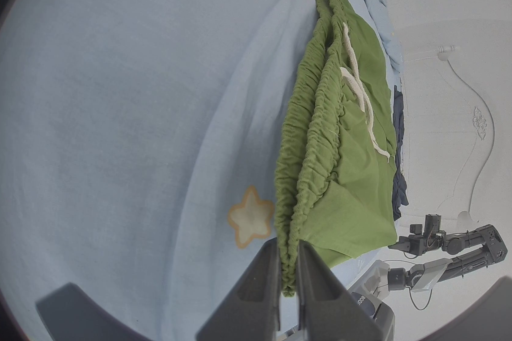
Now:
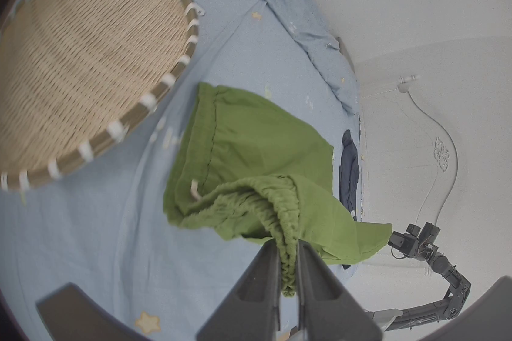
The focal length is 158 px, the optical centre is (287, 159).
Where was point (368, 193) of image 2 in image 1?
[409, 154]
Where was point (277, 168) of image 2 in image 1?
[378, 66]
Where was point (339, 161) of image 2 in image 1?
[393, 108]
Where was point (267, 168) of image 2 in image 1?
[375, 59]
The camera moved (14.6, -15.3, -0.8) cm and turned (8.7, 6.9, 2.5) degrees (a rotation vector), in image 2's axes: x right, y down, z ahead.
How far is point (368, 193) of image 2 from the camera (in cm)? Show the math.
Same point in image 1: (409, 154)
Lens distortion: too large to triangulate
Depth by eye ~ 97.6 cm
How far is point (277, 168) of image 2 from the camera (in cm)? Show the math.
Same point in image 1: (378, 66)
Lens distortion: too large to triangulate
Depth by eye ~ 28.6 cm
